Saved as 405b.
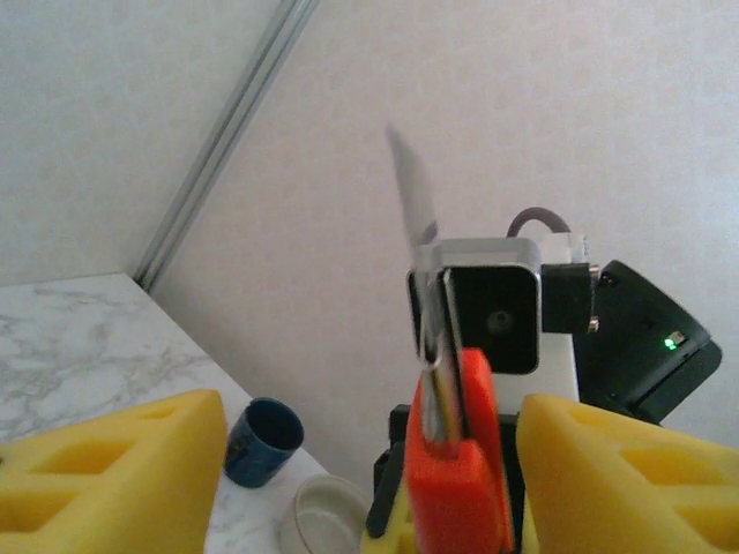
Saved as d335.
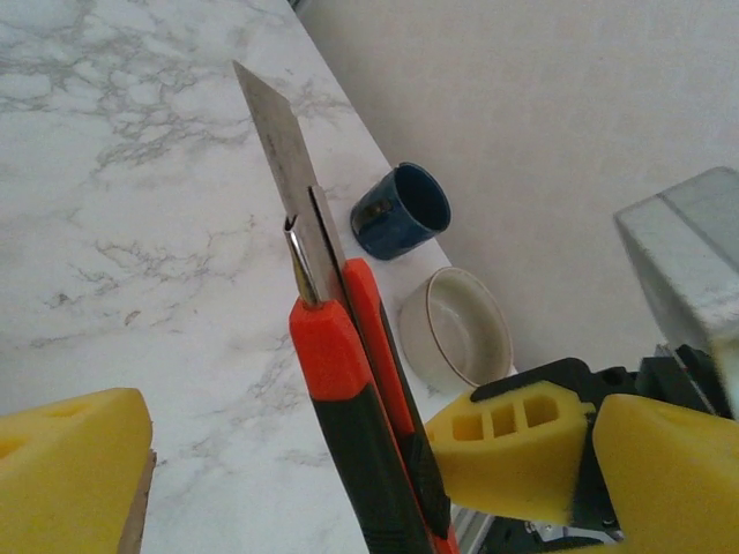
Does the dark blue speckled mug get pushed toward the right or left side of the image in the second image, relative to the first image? Right
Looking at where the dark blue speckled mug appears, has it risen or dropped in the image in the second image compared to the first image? Risen
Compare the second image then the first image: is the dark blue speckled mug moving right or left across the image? Left
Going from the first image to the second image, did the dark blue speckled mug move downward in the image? No
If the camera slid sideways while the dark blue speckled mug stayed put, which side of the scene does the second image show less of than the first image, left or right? Right
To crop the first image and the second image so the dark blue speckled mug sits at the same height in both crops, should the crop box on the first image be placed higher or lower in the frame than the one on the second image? Lower
